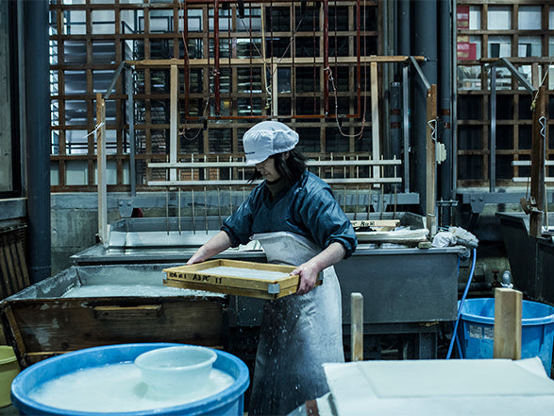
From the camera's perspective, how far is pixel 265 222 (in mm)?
2574

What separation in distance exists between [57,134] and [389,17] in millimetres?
3589

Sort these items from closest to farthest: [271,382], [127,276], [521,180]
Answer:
[271,382]
[127,276]
[521,180]

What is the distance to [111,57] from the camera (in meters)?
5.28

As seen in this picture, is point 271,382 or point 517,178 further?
point 517,178

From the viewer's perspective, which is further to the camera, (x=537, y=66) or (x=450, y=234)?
(x=537, y=66)

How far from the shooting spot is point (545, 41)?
537 cm

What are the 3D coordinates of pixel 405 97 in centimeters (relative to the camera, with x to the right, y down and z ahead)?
(117, -100, 478)

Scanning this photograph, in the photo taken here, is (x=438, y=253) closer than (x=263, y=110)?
Yes

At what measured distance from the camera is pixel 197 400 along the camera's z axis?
49.9 inches

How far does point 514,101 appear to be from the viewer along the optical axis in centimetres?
534

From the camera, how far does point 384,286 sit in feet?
10.8

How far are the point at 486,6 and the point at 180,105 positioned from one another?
3.27 meters

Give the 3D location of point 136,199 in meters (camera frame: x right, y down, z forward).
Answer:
(-1.18, -0.07, 4.36)

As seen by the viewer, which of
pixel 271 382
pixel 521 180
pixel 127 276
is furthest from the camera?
pixel 521 180

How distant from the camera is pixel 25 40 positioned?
14.5 feet

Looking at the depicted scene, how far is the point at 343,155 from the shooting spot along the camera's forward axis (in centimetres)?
490

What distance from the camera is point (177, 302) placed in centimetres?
252

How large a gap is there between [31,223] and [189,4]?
2.37 m

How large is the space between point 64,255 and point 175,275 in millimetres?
3433

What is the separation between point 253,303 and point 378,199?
1767 mm

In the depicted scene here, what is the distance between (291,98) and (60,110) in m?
2.32

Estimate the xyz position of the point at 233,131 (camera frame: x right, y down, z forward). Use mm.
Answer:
(-436, -762, 5238)
